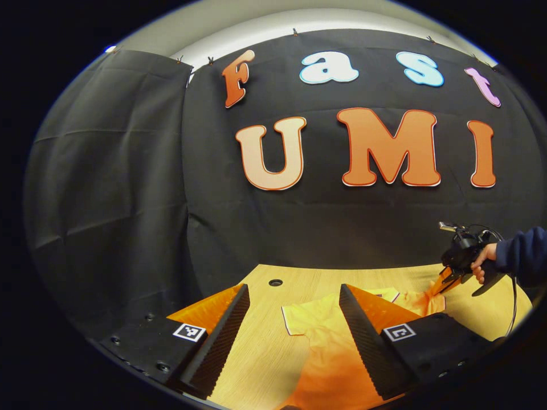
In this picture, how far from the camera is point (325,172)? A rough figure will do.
63 cm
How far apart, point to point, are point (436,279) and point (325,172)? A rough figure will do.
66 cm
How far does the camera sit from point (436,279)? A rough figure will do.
42 cm
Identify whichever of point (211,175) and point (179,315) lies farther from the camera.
point (211,175)
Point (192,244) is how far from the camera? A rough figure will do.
88 cm
